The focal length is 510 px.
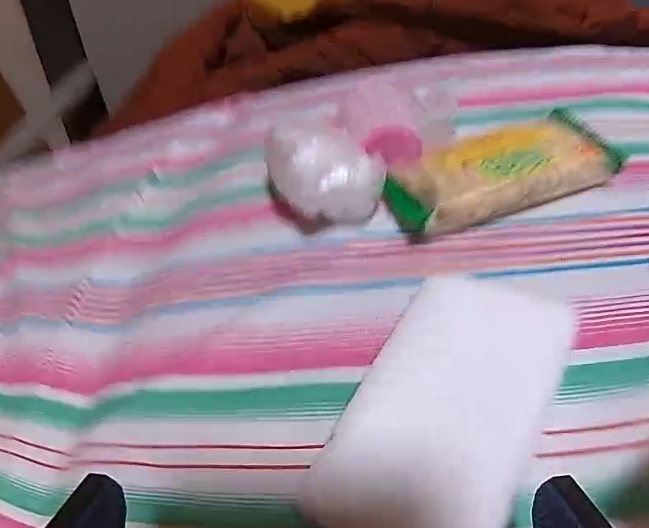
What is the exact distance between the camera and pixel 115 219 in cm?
31.3

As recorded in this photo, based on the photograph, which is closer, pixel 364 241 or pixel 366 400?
pixel 366 400

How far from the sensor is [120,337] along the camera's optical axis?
9.11 inches

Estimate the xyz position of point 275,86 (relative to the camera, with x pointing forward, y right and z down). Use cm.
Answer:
(46.5, -4.6, -17.1)

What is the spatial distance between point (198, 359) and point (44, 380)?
95mm

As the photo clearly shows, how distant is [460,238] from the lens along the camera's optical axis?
8.29 inches

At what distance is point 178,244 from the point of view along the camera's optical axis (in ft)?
0.882

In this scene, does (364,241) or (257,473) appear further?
(364,241)

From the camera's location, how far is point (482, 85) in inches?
12.01

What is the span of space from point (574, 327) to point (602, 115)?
0.169 m

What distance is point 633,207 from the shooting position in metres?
0.197

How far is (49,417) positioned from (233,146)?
0.688ft

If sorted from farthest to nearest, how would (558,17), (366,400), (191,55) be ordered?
(191,55), (558,17), (366,400)

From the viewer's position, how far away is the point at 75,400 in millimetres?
213

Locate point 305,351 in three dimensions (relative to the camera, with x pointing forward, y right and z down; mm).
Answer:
(188, -7, 33)

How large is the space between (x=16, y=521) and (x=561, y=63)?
1.349 feet

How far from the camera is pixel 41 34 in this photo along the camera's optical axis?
0.989 metres

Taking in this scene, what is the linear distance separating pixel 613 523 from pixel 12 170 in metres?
0.639

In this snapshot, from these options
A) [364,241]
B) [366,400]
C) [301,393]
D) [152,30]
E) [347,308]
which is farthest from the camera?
[152,30]

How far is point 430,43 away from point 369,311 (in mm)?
343

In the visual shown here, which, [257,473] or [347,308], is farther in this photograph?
[347,308]

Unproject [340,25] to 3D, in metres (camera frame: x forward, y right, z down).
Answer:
(0.477, 0.015, -0.243)

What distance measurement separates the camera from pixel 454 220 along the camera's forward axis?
0.210 m
